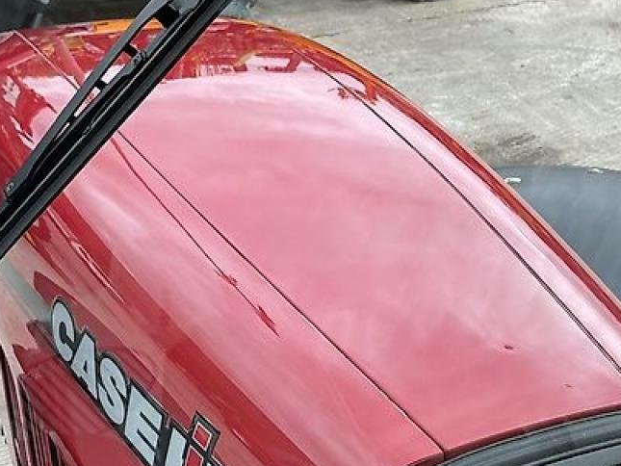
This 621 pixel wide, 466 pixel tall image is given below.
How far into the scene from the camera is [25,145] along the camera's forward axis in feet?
5.00

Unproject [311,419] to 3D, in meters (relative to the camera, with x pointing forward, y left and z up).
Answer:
(1.06, 0.00, -0.17)

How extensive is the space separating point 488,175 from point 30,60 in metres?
0.70

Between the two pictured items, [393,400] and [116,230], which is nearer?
[393,400]

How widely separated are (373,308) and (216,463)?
0.21 metres

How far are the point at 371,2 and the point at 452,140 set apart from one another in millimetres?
3804

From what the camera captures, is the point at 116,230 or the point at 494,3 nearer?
the point at 116,230

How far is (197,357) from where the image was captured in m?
1.16

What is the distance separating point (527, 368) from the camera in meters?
1.07

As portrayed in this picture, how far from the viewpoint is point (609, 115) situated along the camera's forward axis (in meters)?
4.14

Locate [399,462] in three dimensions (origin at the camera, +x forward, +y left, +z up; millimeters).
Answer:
(991, -74, -192)

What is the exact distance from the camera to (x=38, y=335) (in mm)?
1459

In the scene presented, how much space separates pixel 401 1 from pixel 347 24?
0.41m

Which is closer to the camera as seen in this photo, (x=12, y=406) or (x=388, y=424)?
(x=388, y=424)

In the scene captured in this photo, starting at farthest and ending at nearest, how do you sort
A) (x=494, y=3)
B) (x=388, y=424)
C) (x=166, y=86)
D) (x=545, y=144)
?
1. (x=494, y=3)
2. (x=545, y=144)
3. (x=166, y=86)
4. (x=388, y=424)

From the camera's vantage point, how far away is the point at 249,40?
1.70m

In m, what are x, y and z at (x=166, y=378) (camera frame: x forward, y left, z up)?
(1.18, 0.14, -0.14)

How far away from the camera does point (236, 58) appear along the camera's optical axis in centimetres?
162

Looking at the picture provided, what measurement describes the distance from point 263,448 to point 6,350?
68 centimetres

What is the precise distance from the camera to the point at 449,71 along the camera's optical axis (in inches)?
176

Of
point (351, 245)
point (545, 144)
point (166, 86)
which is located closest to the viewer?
point (351, 245)

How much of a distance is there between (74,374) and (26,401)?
23 centimetres

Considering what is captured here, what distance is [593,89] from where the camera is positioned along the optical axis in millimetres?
4355
